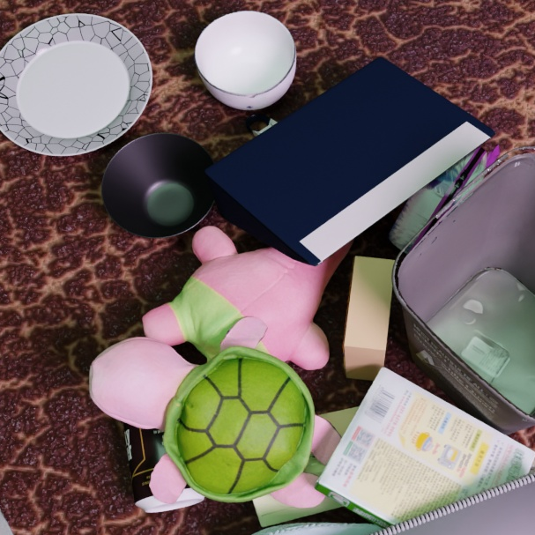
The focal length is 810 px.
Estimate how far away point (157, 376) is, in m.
0.690
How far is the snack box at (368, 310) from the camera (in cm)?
80.4
